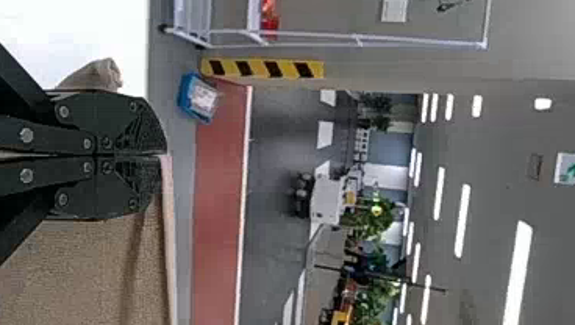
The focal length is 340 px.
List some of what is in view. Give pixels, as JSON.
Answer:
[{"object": "towel", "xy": [82, 280]}]

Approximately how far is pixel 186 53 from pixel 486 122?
480.8 cm

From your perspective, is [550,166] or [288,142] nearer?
[550,166]

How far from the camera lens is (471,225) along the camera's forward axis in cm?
540.2

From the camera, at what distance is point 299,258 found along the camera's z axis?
20.097 ft

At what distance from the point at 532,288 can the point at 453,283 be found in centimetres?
295.5

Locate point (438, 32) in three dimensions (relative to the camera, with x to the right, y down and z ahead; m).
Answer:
(0.785, -0.681, 1.755)

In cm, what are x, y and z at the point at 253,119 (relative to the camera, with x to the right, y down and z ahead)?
(-32.3, -41.3, 323.2)

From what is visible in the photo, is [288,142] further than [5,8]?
Yes

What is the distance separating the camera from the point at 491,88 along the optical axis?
2.006 m

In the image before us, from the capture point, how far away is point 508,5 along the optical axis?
1652 millimetres

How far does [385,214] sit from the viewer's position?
9295 millimetres

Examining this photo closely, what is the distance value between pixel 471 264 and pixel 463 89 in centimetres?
399.2

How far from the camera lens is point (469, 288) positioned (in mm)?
5145

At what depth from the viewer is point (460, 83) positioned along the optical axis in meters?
1.916

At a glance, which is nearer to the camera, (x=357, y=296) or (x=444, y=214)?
(x=444, y=214)

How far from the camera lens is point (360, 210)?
30.380 feet

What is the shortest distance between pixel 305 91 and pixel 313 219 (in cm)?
197.7
